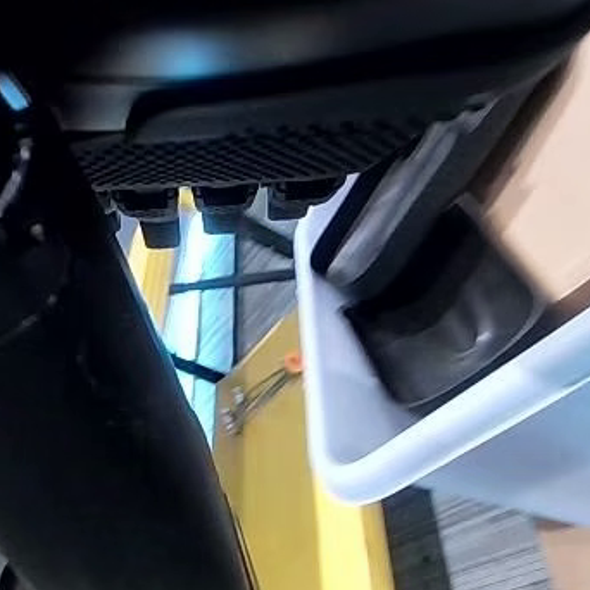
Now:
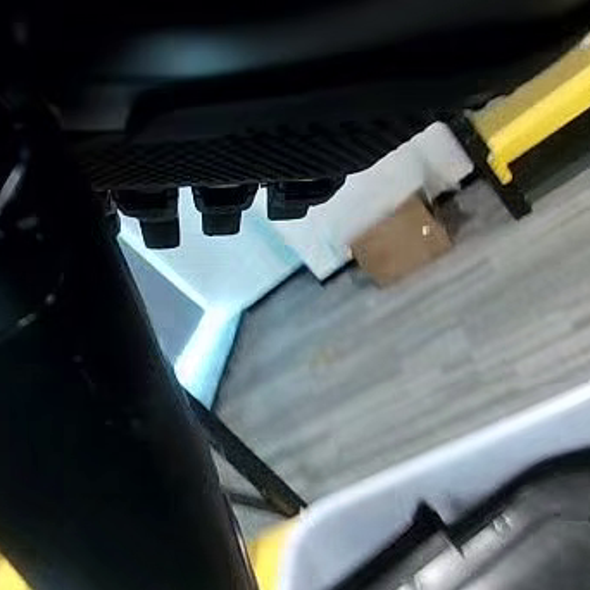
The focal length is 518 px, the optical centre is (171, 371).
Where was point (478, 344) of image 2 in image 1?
hidden
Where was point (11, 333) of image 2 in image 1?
on the gripper
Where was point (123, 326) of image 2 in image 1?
on the gripper
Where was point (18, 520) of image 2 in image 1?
on the gripper
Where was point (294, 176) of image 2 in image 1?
on the gripper
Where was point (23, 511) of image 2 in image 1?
on the gripper
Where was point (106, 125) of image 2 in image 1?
on the gripper
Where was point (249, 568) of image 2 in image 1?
on the gripper
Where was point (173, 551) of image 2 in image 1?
on the gripper
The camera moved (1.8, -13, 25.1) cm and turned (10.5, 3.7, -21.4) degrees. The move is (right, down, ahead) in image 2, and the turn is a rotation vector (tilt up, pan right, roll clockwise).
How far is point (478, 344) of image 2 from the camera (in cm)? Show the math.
Same point in image 1: hidden, so can't triangulate
Depth: about 126.9 cm
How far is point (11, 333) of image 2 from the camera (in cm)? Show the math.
Same point in image 1: it moves with the camera, so can't triangulate
Depth: about 5.0 cm
